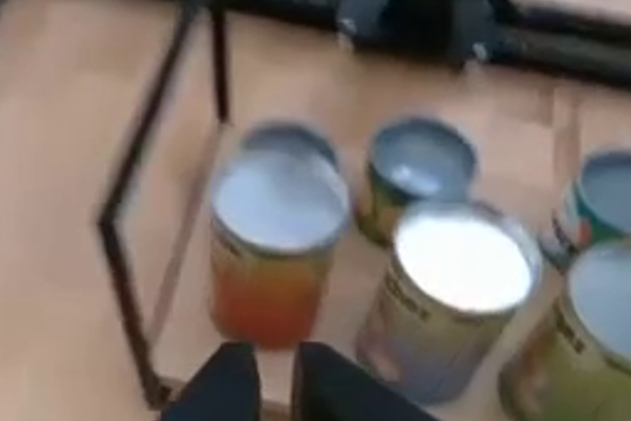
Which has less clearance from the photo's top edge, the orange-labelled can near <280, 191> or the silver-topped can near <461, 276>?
The orange-labelled can
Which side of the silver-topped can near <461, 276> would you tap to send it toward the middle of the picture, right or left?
Right
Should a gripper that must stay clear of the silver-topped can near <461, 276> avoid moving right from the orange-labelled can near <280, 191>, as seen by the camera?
Yes
